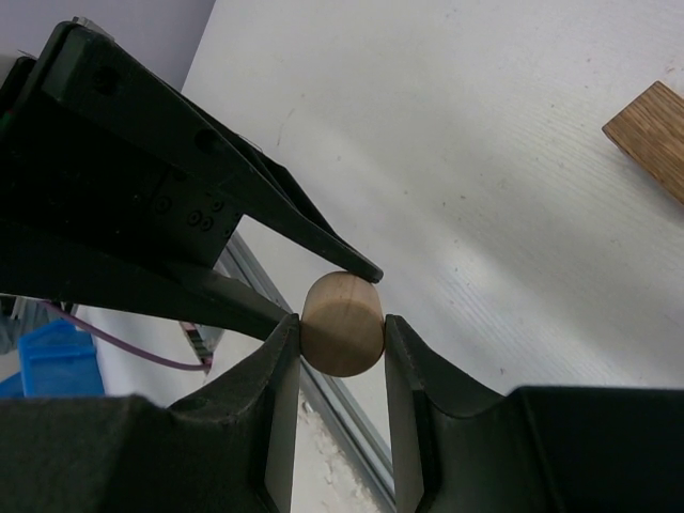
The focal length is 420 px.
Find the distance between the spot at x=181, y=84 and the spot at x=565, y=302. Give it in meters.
approx. 0.640 meters

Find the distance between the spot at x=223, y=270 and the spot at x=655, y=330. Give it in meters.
approx. 0.420 meters

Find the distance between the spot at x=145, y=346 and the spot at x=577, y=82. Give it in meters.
approx. 0.611 meters

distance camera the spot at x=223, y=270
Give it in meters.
approx. 0.500 meters

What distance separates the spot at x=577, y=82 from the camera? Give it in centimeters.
approx. 25.4 centimeters

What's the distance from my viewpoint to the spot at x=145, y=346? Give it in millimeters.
approx. 611 millimeters

